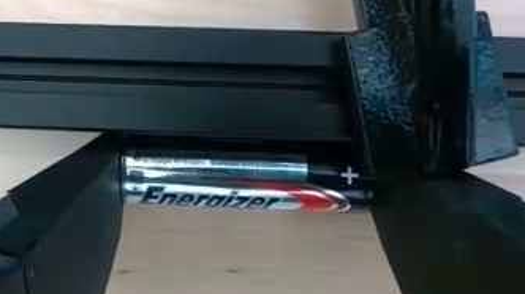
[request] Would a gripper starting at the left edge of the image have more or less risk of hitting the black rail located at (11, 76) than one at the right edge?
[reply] More
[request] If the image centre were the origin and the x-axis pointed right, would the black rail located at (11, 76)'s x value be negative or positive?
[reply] Negative
